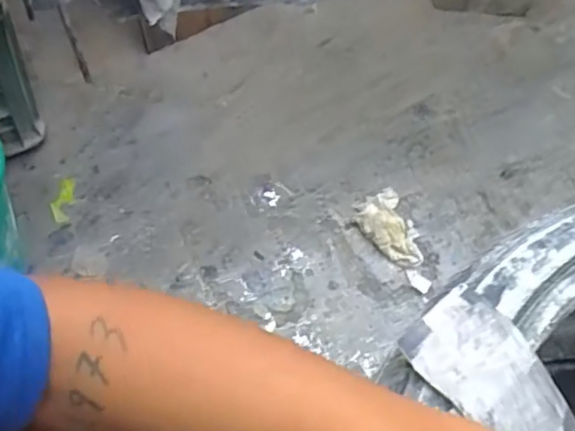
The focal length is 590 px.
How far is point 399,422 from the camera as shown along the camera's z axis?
0.28 metres

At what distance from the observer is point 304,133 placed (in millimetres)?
1079

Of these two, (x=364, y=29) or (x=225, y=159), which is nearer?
(x=225, y=159)

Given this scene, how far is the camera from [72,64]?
3.734 ft

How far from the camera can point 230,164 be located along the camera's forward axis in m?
1.01

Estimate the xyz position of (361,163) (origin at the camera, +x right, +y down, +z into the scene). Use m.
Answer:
(0.131, -0.093, 1.057)

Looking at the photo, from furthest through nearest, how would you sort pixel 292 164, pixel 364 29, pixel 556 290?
pixel 364 29, pixel 292 164, pixel 556 290

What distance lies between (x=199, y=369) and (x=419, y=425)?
0.11m

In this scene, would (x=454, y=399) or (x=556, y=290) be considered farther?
(x=556, y=290)

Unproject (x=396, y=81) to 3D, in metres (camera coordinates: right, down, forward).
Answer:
(0.213, -0.263, 1.166)

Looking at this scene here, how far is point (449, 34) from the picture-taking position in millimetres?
1356

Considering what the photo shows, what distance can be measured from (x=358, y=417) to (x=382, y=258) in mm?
689

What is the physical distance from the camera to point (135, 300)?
0.965 feet

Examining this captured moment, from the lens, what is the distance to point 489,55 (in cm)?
138.8

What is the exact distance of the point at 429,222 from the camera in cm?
101.7

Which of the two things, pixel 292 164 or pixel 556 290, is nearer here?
pixel 556 290

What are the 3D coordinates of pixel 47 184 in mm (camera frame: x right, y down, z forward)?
(-394, -51, 952)

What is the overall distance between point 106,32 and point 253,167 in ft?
1.27

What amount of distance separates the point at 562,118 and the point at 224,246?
72.9cm

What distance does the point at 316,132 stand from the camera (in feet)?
3.54

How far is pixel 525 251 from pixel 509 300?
4.6 cm

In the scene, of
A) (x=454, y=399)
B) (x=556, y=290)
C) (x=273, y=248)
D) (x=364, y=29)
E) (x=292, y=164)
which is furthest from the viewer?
(x=364, y=29)

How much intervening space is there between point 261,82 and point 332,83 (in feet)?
0.46
